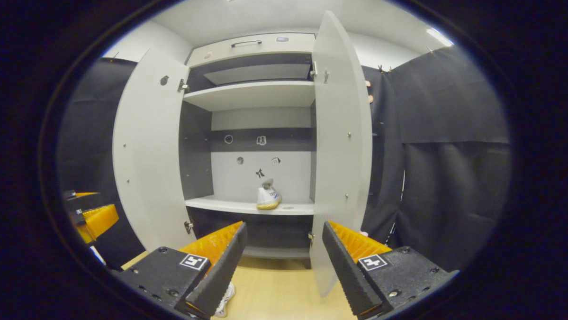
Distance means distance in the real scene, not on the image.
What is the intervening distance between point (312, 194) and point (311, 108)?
0.426 metres

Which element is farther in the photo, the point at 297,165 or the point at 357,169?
the point at 297,165

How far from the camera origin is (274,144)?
0.694 meters

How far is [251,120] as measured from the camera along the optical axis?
2.244 feet

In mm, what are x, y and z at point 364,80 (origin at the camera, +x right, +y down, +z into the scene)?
(105, -119, 152)

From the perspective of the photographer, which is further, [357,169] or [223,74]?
[223,74]

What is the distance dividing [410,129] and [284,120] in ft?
2.888

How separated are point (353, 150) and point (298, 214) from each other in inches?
13.24

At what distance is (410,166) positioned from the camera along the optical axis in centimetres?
78.9

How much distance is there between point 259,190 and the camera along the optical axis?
18.09 inches

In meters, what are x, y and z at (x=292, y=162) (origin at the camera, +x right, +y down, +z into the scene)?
(0.040, 0.012, 0.700)

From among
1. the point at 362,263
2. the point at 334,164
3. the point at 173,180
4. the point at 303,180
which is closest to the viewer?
the point at 362,263

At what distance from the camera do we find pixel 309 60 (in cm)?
46.7

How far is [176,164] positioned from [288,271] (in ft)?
2.072

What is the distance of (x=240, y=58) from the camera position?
0.429 metres

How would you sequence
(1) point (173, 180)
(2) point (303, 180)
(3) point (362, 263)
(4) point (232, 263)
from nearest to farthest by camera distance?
(3) point (362, 263) → (4) point (232, 263) → (1) point (173, 180) → (2) point (303, 180)

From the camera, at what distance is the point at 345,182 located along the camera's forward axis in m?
0.206

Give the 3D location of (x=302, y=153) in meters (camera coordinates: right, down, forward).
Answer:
(0.088, -0.035, 0.694)

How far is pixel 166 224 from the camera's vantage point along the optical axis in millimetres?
318

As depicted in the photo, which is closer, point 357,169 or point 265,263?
point 357,169

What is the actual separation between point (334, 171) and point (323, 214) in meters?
0.130

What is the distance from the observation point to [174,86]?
0.358 m

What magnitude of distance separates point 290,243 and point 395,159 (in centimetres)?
94.6
